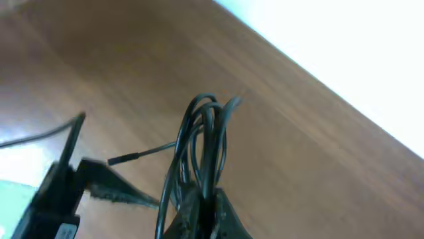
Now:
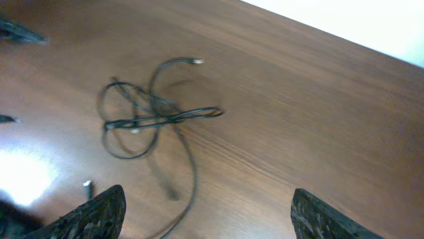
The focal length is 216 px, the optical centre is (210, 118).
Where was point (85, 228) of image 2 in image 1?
on the gripper
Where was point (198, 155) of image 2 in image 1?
out of view
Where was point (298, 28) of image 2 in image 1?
[399, 150]
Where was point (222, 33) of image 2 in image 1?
[313, 127]
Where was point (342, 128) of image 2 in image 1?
out of view
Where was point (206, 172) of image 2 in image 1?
out of view
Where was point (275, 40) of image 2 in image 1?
[371, 156]
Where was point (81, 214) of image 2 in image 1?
on the gripper
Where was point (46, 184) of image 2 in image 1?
out of view
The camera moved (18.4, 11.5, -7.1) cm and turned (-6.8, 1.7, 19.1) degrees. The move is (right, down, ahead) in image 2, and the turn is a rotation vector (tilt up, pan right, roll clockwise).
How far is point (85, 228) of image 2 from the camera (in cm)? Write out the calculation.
In image 1: it moves with the camera, so can't triangulate
Estimated depth: about 6.6 cm
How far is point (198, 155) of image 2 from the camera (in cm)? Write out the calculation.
In image 1: out of view, so can't triangulate
Estimated depth: about 50.9 cm
